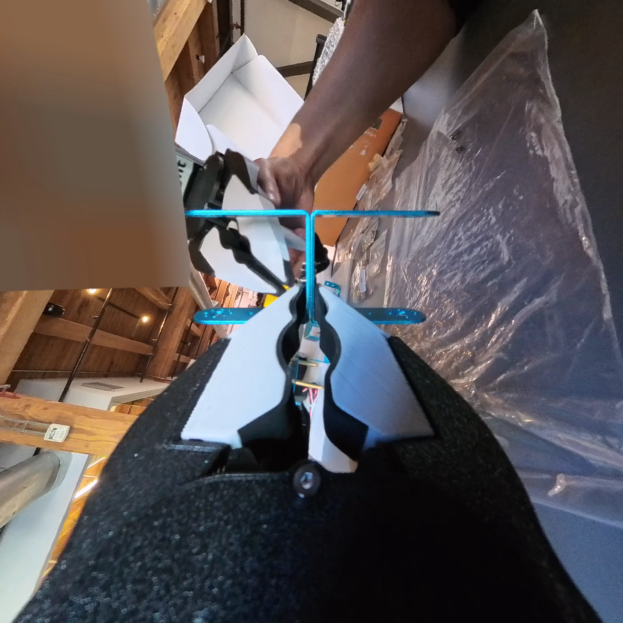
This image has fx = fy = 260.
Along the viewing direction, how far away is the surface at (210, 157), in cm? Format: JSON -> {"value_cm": 21.2}
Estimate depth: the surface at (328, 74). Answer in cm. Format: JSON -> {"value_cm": 25.0}
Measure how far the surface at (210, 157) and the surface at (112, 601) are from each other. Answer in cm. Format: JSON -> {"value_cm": 24.6}
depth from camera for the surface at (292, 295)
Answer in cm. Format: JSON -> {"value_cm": 12.0}
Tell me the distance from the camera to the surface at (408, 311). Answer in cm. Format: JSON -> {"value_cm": 14.5}
